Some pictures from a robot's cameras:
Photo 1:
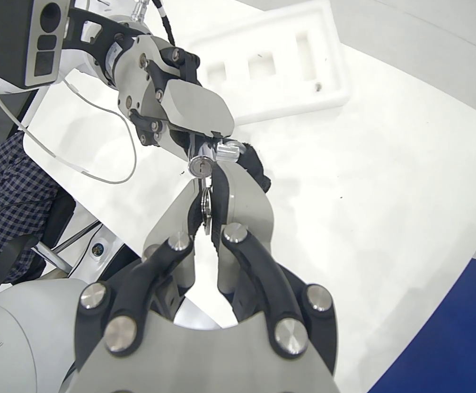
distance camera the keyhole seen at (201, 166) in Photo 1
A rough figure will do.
The keyhole seen at (201, 166) in Photo 1 sits about 13 centimetres away.
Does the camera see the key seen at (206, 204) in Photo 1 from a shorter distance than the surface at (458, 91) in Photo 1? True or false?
true
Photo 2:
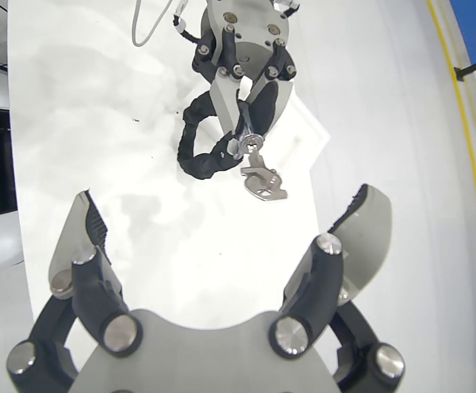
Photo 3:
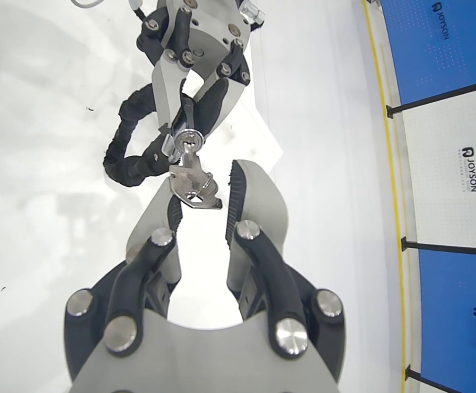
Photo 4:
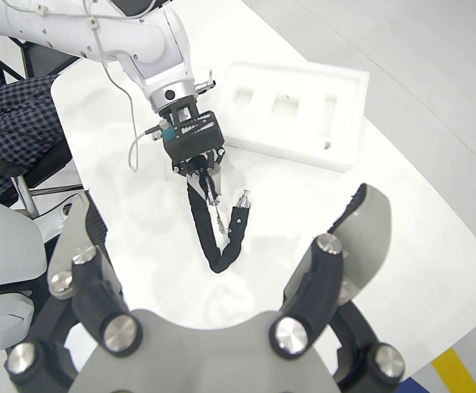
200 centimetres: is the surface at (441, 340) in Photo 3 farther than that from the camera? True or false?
true
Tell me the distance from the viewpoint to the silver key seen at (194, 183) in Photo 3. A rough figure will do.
Close to 12 centimetres.
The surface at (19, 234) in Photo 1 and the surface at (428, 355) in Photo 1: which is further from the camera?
It would be the surface at (19, 234) in Photo 1.
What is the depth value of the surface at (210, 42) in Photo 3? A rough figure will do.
16 centimetres, roughly.
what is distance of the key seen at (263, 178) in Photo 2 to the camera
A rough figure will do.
Maybe 15 centimetres.
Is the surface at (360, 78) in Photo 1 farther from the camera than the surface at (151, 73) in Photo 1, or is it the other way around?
It's the surface at (360, 78) in Photo 1.
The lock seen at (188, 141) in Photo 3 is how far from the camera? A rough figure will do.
Its depth is about 14 centimetres.
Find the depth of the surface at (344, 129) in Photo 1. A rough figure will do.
44 centimetres, roughly.
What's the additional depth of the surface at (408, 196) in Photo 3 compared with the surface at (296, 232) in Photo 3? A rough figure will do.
Roughly 88 centimetres farther from the camera.
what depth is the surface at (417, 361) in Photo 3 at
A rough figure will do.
256 centimetres, roughly.
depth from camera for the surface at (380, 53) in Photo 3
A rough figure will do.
The surface at (380, 53) in Photo 3 sits about 241 centimetres away.
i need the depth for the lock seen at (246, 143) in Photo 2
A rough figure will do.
Roughly 17 centimetres from the viewpoint.
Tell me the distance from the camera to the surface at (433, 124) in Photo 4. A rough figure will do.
The camera is 104 centimetres from the surface at (433, 124) in Photo 4.
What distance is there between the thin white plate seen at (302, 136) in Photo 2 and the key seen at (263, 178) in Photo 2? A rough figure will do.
About 43 centimetres.
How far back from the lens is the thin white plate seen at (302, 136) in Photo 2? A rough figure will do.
Its depth is about 53 centimetres.
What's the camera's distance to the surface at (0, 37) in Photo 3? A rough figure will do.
Close to 27 centimetres.
